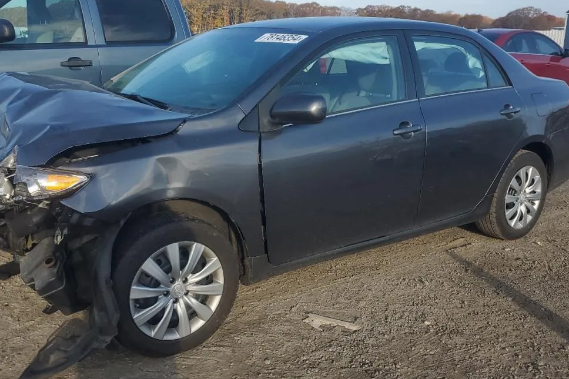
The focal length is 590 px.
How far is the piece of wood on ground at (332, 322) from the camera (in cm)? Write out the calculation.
Opposite edges: (304, 318), (357, 330)
True span ≈ 32.8 cm
Span in pixels = √((357 - 304)² + (330 - 318)²) = 54 px
Distance = focal length × true span / span in pixels = 590 × 32.8 / 54 = 358.4 cm
